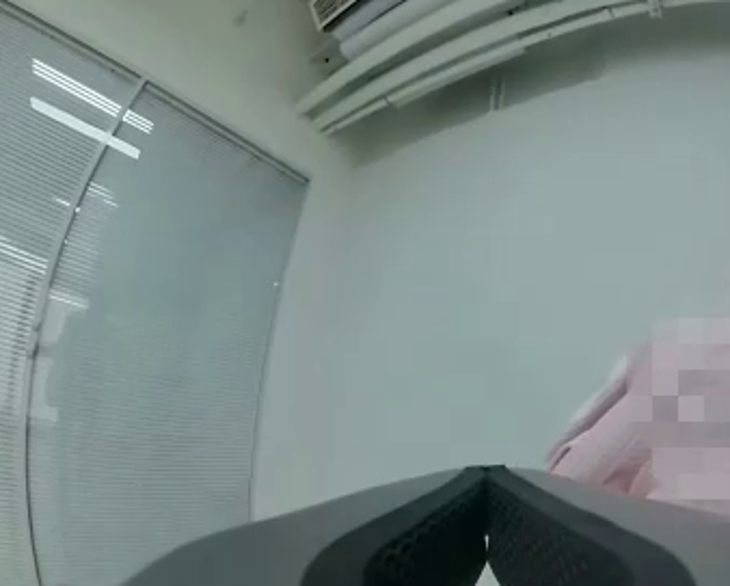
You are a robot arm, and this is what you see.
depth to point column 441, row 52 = 135.3 centimeters.
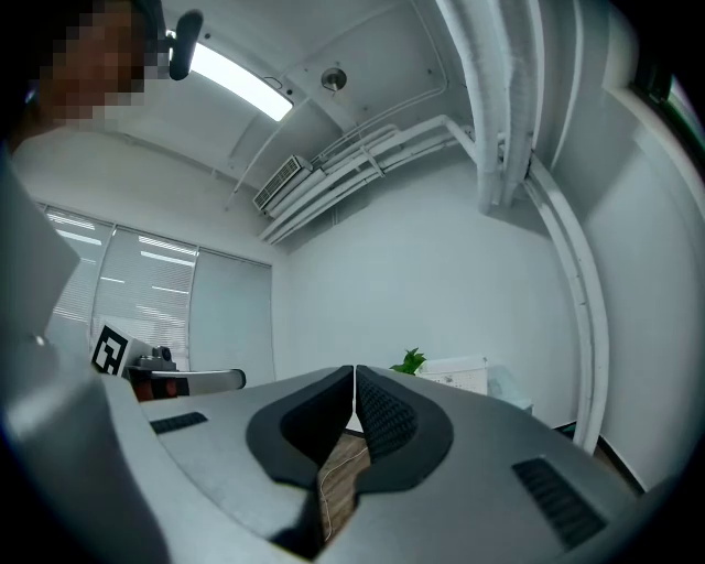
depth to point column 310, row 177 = 159.8 centimeters.
